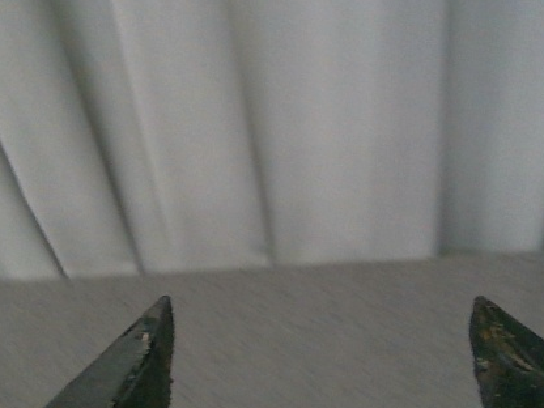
As seen in the photo, which lies farther from the camera: the spot at pixel (514, 383) or the spot at pixel (425, 8)? Use a full sentence. Of the pair the spot at pixel (514, 383) and the spot at pixel (425, 8), the one farther out is the spot at pixel (425, 8).
Depth to the spot at pixel (195, 378), please. A rough figure will do. Use a full sentence. The camera sees the spot at pixel (195, 378) at a depth of 0.44 m.
From the spot at pixel (331, 307), how far is the spot at pixel (425, 8)? A rough figure will do. Use a full sentence. Taking depth into account, the spot at pixel (331, 307) and the spot at pixel (425, 8) are 0.27 m apart.
What's the camera depth reading for the spot at pixel (75, 166)? A rough figure will do. Use a full sentence. The distance between the lens and the spot at pixel (75, 166) is 0.47 m.
How much distance separates the camera from the spot at pixel (331, 307)? A rough figure will do. Use a full sentence. The camera is separated from the spot at pixel (331, 307) by 0.49 m.
